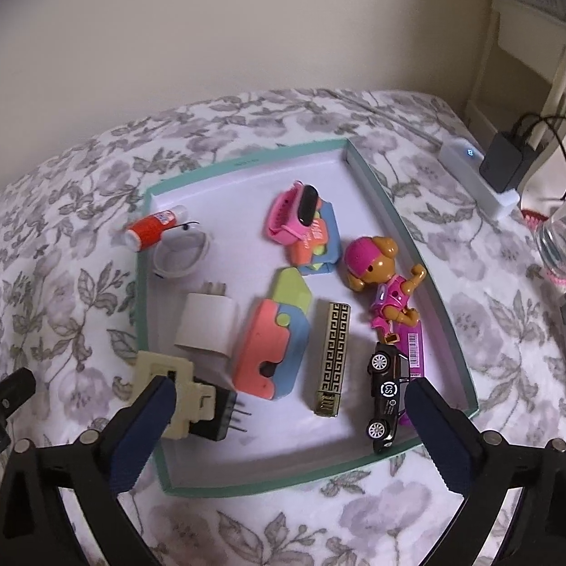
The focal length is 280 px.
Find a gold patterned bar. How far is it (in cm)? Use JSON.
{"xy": [332, 353], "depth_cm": 17.9}
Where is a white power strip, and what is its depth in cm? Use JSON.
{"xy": [478, 177], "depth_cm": 23.8}
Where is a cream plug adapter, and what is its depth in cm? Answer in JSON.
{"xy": [183, 402], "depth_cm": 14.3}
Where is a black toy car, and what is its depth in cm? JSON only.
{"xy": [386, 394], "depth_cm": 15.5}
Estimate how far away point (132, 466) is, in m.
0.066
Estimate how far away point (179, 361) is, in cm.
15.2
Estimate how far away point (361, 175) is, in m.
0.258
